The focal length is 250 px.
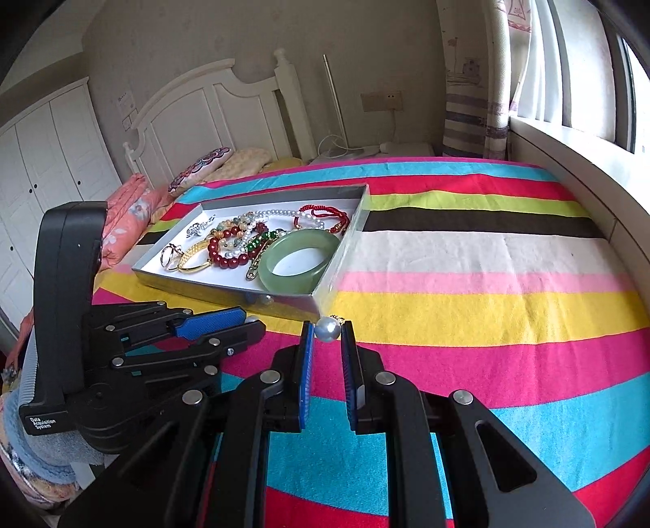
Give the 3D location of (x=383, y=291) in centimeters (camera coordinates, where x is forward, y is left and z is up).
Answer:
(19.3, -4.5, -1.8)

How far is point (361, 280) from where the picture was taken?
206 mm

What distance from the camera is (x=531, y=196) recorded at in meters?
0.245

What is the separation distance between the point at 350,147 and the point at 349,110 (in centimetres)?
17.9

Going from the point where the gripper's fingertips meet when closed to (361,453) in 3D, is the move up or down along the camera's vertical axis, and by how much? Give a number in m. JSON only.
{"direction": "down", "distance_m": 0.063}

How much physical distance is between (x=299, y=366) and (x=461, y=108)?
32.58 inches

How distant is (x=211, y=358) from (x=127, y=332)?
0.068 m

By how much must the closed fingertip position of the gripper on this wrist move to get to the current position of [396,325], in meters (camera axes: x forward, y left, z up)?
(0.037, -0.047, -0.003)

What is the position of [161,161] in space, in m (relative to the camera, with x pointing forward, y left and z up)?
(1.361, 1.168, 0.751)

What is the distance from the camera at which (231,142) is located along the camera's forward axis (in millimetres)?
1164

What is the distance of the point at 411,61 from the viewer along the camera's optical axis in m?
0.721

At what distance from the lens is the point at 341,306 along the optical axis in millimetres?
192

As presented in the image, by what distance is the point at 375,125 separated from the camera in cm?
96.9

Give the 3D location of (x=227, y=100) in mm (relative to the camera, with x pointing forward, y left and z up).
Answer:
(998, 510, 857)

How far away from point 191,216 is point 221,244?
14.3 centimetres

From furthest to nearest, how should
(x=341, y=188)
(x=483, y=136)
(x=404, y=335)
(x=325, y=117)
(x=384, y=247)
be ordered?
(x=325, y=117) > (x=483, y=136) > (x=341, y=188) > (x=384, y=247) > (x=404, y=335)

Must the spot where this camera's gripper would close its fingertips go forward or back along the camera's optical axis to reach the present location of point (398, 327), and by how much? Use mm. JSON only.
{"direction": "forward", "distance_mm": 35}

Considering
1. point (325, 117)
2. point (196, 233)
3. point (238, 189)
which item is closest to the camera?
point (196, 233)

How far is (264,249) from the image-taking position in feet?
0.852

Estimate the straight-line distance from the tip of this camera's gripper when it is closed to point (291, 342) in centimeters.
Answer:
5.6

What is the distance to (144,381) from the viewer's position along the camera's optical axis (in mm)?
88

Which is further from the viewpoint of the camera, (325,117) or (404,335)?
(325,117)

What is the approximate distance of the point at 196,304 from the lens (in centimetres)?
23.2

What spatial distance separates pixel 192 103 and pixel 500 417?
1614mm

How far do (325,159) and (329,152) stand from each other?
0.282 ft

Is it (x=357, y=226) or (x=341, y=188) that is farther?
(x=341, y=188)

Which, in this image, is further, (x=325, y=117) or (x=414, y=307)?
(x=325, y=117)
